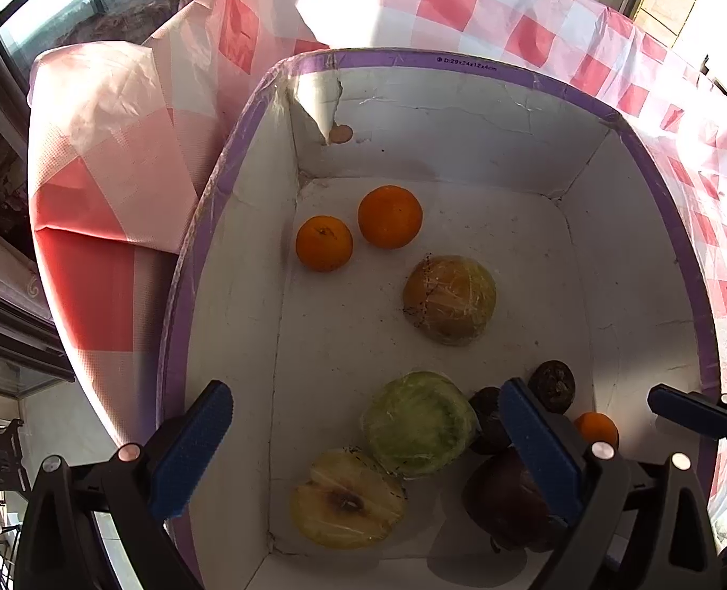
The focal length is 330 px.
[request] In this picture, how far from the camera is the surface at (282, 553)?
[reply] 16.2 centimetres
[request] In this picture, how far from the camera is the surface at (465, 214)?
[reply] 25.3 centimetres
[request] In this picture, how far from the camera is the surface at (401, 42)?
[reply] 25.9 centimetres
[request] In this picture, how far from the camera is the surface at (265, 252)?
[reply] 18.7 centimetres
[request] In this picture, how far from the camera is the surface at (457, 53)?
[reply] 15.9 centimetres
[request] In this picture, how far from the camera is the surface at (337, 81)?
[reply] 17.6 centimetres
